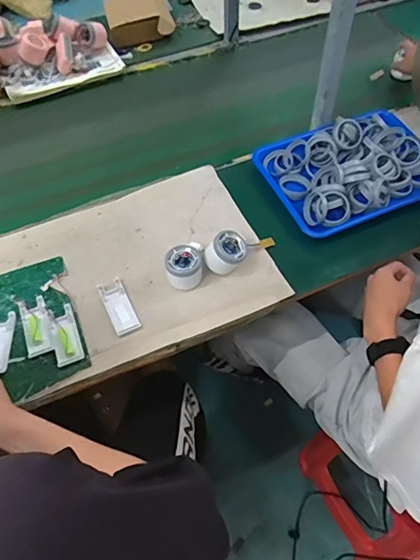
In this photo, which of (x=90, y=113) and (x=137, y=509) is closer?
(x=137, y=509)

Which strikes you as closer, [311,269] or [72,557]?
[72,557]

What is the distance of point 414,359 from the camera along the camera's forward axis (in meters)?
0.448

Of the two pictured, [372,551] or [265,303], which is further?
[372,551]

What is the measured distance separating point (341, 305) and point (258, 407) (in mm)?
415

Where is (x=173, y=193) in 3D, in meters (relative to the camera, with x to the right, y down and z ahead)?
(-0.072, -0.171, 0.899)

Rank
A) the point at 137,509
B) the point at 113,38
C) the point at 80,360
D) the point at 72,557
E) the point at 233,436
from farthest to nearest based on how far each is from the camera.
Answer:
the point at 233,436 → the point at 113,38 → the point at 80,360 → the point at 137,509 → the point at 72,557

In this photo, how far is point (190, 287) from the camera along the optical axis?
0.772m

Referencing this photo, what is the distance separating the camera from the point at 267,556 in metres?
1.189

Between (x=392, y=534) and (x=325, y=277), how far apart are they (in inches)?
27.25

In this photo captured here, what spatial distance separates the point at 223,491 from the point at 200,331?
2.584ft

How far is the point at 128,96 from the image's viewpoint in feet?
3.908

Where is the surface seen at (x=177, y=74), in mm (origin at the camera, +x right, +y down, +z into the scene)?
(-87, -558, 1238)

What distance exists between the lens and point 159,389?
3.033ft

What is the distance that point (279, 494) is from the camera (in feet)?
4.237

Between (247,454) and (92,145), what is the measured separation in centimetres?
98.7

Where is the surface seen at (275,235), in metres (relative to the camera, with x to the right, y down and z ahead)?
(0.120, -0.082, 0.834)

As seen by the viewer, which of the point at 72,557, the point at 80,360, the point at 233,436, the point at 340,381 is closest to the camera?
the point at 72,557

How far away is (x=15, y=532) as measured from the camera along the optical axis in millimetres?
261

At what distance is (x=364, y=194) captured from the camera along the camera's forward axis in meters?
0.847

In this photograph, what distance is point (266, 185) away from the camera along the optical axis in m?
0.885

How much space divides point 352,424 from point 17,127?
3.157 feet

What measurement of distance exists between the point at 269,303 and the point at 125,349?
0.801ft
